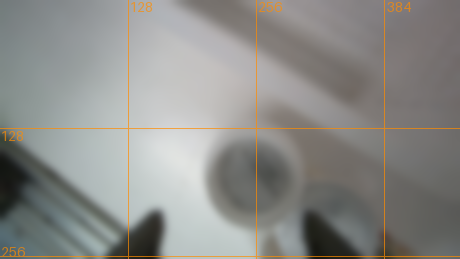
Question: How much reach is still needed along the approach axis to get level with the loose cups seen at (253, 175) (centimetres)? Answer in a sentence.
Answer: The approach depth from the fingertips to the loose cups seen at (253, 175) is about 3.3 cm.

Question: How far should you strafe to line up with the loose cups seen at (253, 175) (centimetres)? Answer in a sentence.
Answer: The lateral shift required before the jaws line up with the loose cups seen at (253, 175) is 1.7 cm right.

